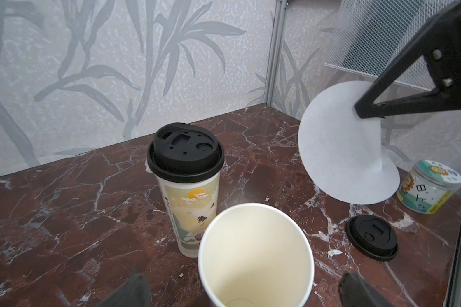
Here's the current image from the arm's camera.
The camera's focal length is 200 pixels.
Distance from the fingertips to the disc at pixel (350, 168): 15.3 centimeters.
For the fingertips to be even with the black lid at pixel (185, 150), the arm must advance 14.4 centimeters.
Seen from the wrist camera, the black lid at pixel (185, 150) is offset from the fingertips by 6.5 centimeters to the left.
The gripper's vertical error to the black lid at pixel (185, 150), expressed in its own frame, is 1.1 centimeters up.
